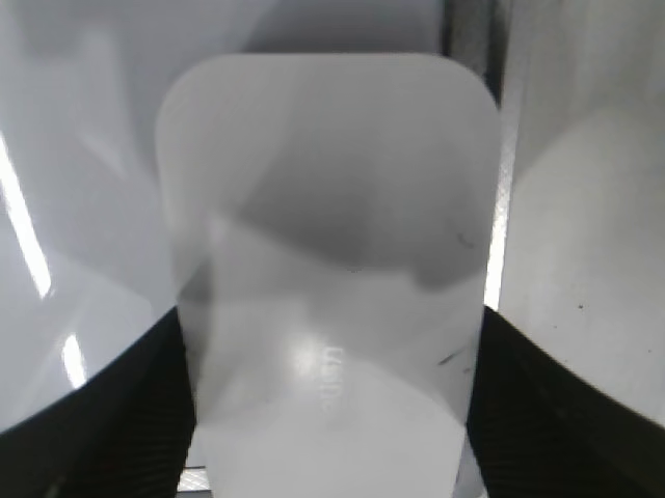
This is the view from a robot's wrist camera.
Estimate depth: the eraser at pixel (326, 270). Answer in centimeters. Round it. Write numbers in words.
Answer:
Ten centimetres.
distance the spot at pixel (473, 206) and the spot at pixel (110, 350)
Answer in centimeters. Round it. Write numbers in words.
Answer:
Twelve centimetres.
The spot at pixel (608, 454) closer than 20 centimetres to the lens? Reply YES or NO.
Answer:
YES.
how far is the spot at pixel (469, 19) from the eraser at pixel (326, 270) in real life
Answer in centimeters. Round it. Write numbers in words.
Answer:
Six centimetres.
camera distance: the spot at pixel (473, 206) less than the spot at pixel (589, 192)? Reply YES or NO.
Answer:
YES.
